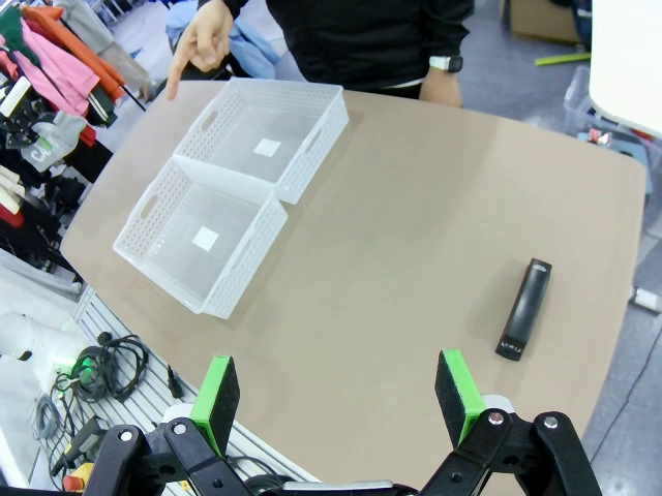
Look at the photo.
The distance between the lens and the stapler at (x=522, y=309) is 37.5 cm.
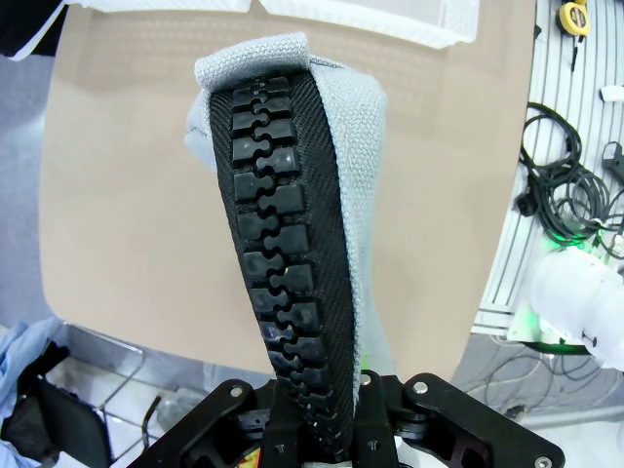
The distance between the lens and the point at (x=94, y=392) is 150.5 cm.
